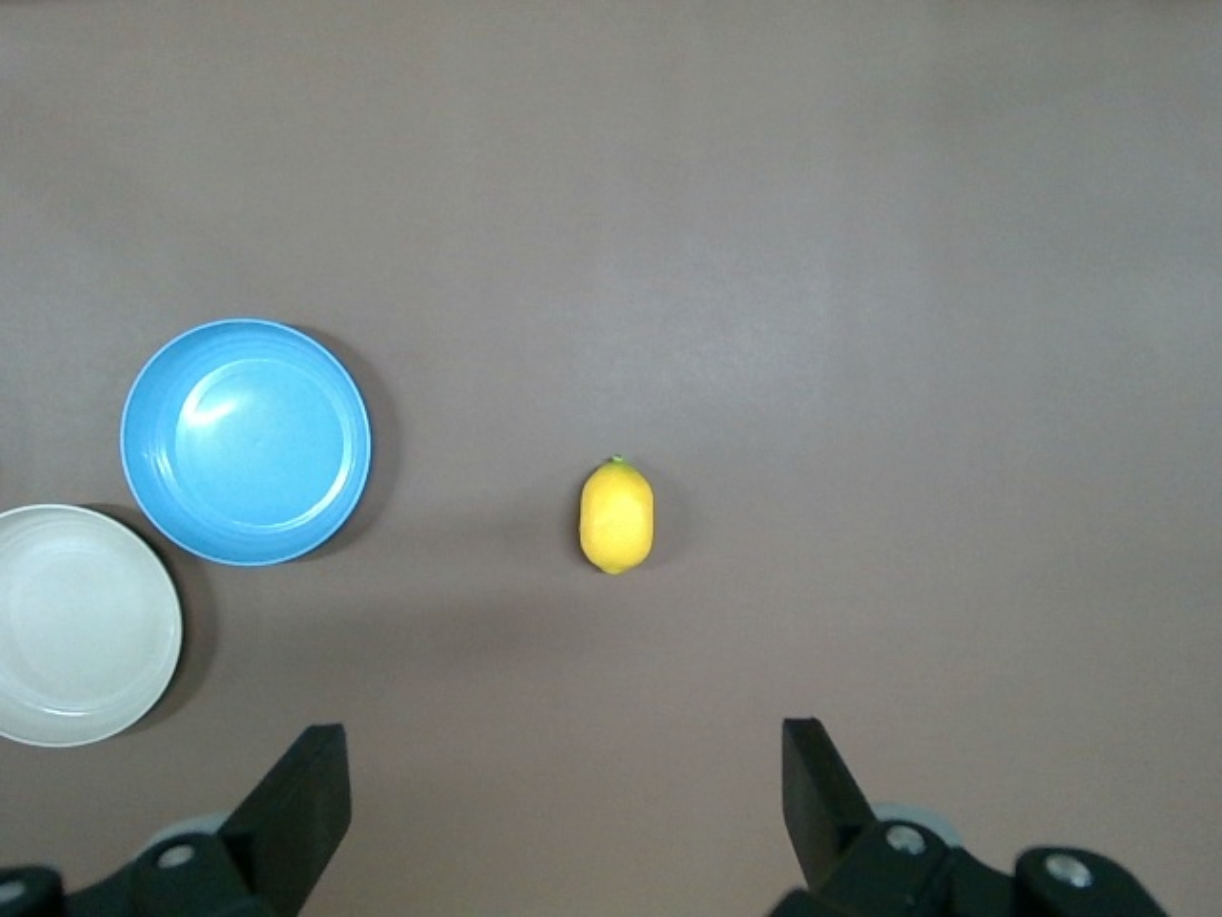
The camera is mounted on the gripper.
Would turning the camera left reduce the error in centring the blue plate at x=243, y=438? yes
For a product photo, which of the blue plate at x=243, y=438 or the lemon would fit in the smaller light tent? the lemon
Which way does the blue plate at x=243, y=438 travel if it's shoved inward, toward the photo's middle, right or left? right
